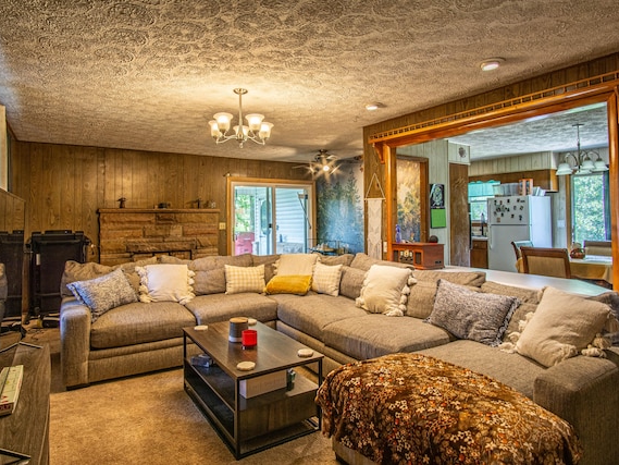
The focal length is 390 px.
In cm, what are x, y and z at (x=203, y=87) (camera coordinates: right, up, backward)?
(-90, 123, -328)

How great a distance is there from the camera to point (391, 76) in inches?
121

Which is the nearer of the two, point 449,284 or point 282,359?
point 282,359

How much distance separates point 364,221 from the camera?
15.9 feet

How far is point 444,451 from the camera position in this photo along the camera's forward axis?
4.97ft

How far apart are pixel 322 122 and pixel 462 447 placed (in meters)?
3.74

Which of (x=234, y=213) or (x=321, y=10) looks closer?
(x=321, y=10)

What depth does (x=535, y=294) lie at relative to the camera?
8.59ft

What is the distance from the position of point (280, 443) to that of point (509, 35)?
2853 mm

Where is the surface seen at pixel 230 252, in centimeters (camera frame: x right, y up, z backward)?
(-146, -36, -706)

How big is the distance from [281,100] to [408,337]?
243cm

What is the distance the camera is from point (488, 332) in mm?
2634

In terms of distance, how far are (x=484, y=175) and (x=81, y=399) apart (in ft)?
25.8

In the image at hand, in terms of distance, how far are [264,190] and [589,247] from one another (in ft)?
17.9

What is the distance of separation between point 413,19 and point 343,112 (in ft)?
6.48

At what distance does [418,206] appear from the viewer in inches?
200

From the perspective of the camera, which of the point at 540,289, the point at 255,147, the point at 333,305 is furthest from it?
the point at 255,147

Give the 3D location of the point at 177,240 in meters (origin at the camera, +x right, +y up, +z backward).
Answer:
(-2.19, -0.13, -6.41)

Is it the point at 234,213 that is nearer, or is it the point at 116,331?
the point at 116,331

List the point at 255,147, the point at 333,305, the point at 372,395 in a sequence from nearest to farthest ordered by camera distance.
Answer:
the point at 372,395 → the point at 333,305 → the point at 255,147

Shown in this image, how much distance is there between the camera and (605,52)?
265 centimetres

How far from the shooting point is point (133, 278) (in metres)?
3.93

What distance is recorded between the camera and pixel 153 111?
13.2 ft
